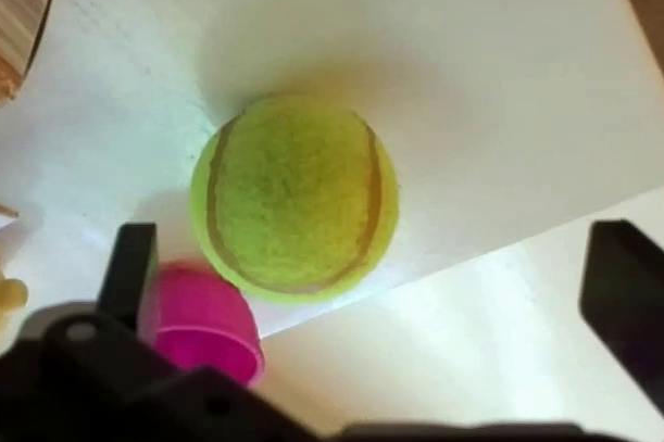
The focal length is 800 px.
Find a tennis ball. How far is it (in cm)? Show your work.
Pixel: (295, 188)
Endpoints: (190, 198), (397, 198)
Size in the image = 397 - 190 = 207 px
Actual size ~ 6.0 cm
Depth = focal length * actual size / size in the image = 800 * 6.0 / 207 = 23.2 cm
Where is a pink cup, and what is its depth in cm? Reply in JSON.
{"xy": [199, 329], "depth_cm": 29.6}
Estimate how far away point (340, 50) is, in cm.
24.5
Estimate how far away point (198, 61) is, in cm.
24.9
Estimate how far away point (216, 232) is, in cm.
22.9
